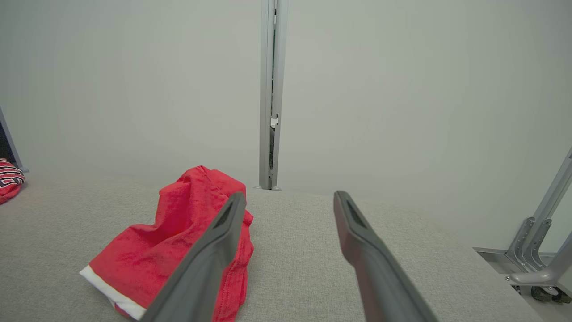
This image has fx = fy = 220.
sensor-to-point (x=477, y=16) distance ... 583 mm
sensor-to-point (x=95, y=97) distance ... 740 mm
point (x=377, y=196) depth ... 821 mm
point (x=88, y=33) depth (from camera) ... 662 mm
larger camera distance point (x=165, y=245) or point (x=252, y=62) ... Point (x=252, y=62)
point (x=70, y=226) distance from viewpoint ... 323 mm
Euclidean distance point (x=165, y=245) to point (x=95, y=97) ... 831 mm
